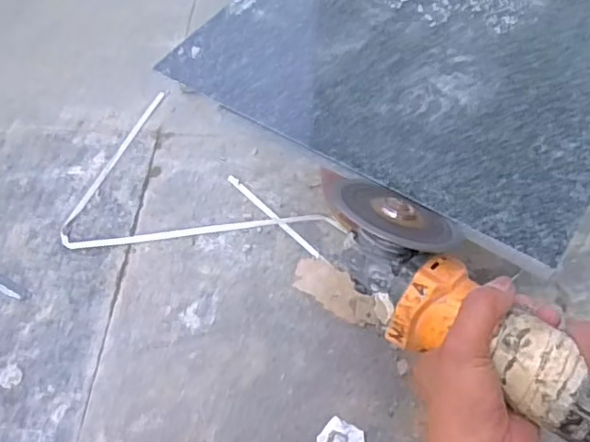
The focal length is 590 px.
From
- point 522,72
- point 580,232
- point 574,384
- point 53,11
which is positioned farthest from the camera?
point 53,11

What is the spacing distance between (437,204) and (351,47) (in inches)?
7.78

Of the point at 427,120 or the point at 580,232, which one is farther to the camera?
the point at 580,232

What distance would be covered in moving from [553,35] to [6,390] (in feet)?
2.475

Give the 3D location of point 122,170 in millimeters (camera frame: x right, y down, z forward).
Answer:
(-280, -81, 945)

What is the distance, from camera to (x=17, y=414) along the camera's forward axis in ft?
2.394

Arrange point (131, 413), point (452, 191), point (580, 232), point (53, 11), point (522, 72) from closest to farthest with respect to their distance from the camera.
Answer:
point (452, 191) < point (522, 72) < point (131, 413) < point (580, 232) < point (53, 11)

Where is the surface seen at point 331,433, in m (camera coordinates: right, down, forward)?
(0.043, 0.250, 0.699)

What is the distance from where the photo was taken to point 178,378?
0.748 metres

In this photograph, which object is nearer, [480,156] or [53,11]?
[480,156]

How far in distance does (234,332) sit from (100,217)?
0.949 ft

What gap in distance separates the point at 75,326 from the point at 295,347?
0.300 m

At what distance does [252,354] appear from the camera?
765 millimetres

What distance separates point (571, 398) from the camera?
1.224 ft

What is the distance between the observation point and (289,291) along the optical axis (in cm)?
81.7

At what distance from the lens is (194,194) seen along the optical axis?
3.013ft

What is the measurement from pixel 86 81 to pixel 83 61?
0.208 feet

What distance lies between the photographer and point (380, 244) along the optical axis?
1.427 ft

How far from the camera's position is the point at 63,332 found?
2.578 ft

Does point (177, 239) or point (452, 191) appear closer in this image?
point (452, 191)

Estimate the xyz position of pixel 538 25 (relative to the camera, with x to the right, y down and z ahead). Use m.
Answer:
(0.239, -0.192, 0.587)

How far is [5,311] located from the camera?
31.83 inches

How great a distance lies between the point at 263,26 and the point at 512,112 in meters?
0.257
